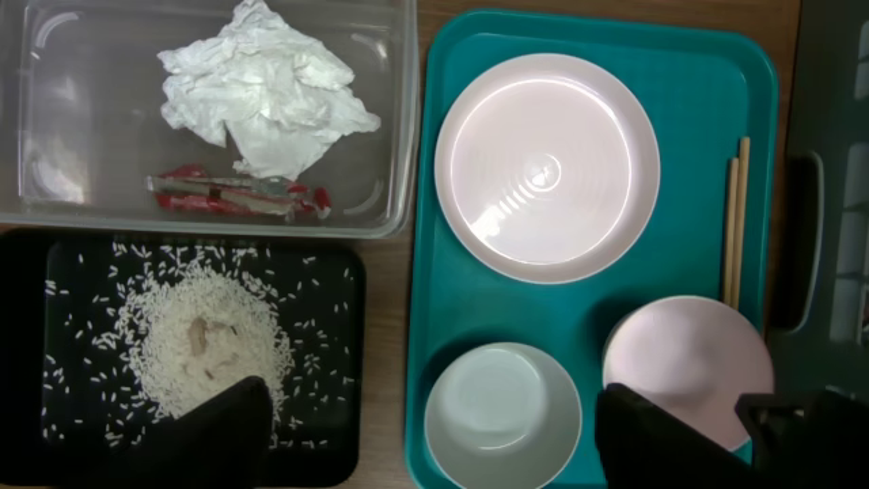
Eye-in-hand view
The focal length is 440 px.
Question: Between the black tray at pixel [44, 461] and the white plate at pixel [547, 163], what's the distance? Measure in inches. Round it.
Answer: ~19 inches

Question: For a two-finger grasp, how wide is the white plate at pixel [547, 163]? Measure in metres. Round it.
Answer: My estimate is 0.19 metres.

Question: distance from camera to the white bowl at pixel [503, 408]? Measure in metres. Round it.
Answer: About 0.38 metres.

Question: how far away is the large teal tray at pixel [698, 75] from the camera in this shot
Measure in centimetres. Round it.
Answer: Somewhere near 39 centimetres.

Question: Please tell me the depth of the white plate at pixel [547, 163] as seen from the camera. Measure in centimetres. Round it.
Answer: Close to 38 centimetres.

